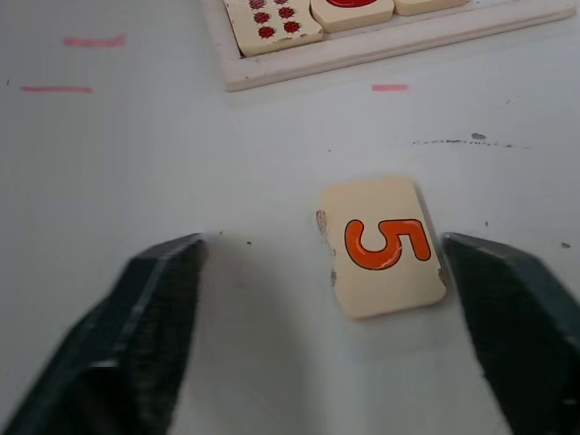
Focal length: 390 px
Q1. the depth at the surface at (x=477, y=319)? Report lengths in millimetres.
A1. Maybe 88 millimetres.

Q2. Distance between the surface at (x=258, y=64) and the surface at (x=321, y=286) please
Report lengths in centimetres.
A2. Around 7 centimetres.

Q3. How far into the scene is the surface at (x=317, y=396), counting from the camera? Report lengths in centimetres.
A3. 9 centimetres or so.

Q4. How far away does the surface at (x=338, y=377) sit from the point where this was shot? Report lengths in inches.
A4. 4 inches from the camera.

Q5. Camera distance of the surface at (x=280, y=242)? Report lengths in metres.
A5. Estimated at 0.10 metres.

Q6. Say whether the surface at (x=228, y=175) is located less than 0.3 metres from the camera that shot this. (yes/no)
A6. Yes.

